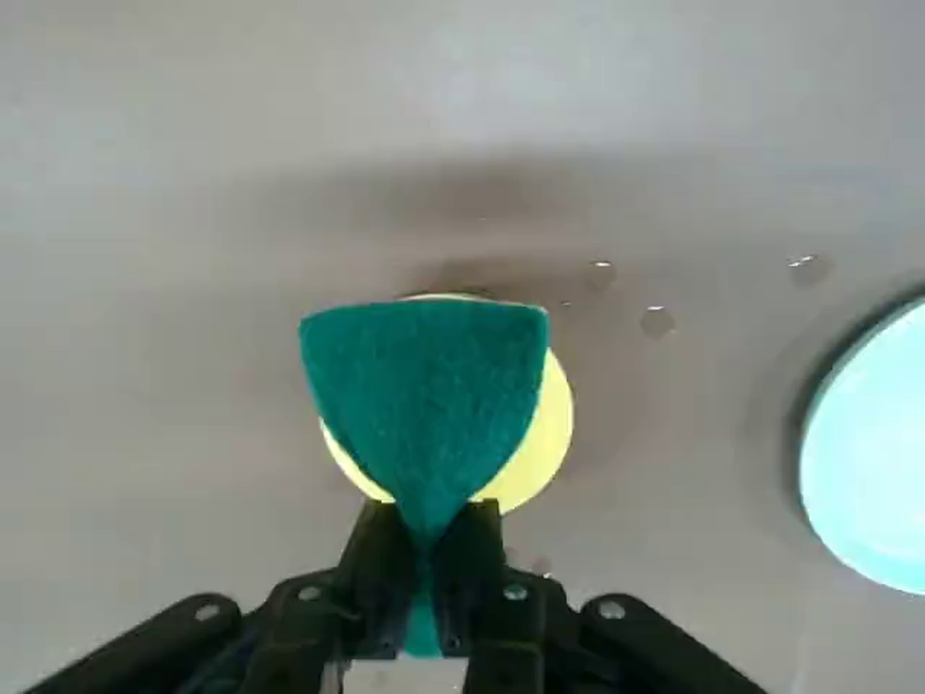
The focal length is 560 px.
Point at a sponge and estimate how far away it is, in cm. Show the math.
Location: (425, 383)
Edge pixels: (423, 300), (423, 574)
Span in pixels = 574 − 300 = 274 px
Actual span ≈ 6.3 cm
Distance = focal length × actual span ÷ span in pixels = 560 × 6.3 ÷ 274 = 12.9 cm
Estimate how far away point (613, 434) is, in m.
0.307
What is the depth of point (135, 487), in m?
0.350
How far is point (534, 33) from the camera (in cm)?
24.2
